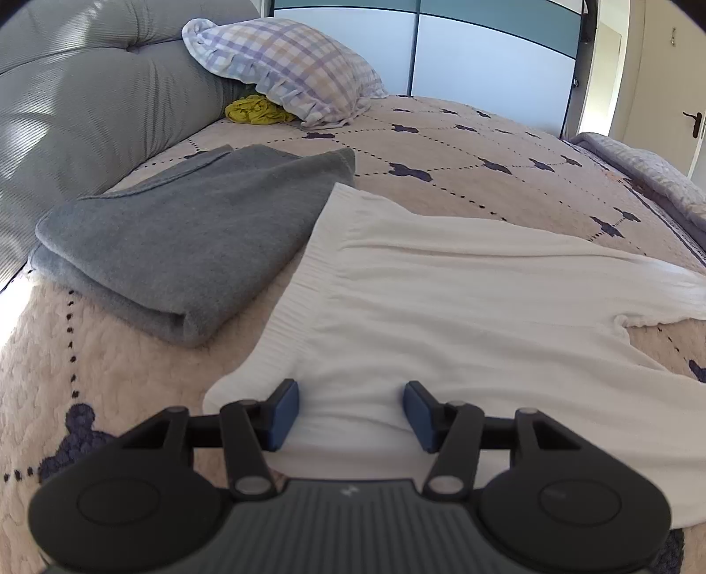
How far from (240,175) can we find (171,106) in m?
0.34

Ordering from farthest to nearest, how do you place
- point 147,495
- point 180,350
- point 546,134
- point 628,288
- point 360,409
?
point 546,134 > point 628,288 > point 180,350 > point 360,409 > point 147,495

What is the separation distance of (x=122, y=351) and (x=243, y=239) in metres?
0.11

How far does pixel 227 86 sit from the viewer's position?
0.59 meters

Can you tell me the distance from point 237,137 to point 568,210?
1.904 feet

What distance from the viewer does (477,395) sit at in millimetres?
157

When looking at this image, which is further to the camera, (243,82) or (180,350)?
(243,82)

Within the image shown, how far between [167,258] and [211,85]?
1.929ft

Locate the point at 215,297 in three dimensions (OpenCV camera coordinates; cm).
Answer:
(-7.3, -0.7, 17.1)

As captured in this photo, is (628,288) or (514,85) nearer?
(628,288)

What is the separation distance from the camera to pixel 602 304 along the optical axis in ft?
0.72

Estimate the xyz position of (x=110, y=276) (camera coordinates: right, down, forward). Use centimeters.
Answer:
(-16.1, -2.3, 17.9)

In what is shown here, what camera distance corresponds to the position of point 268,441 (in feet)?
0.31

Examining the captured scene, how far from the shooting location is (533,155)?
25.53 inches

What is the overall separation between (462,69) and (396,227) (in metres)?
1.64

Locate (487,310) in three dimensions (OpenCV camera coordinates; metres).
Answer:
(0.091, 0.000, 0.205)

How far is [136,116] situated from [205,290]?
425 millimetres

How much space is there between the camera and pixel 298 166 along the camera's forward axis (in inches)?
12.06

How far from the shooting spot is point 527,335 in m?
0.19

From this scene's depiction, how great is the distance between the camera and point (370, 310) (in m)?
0.20

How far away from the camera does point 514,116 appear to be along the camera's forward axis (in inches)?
54.66

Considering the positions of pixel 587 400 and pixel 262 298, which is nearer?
pixel 587 400

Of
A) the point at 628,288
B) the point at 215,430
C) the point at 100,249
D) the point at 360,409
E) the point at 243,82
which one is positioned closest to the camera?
the point at 215,430
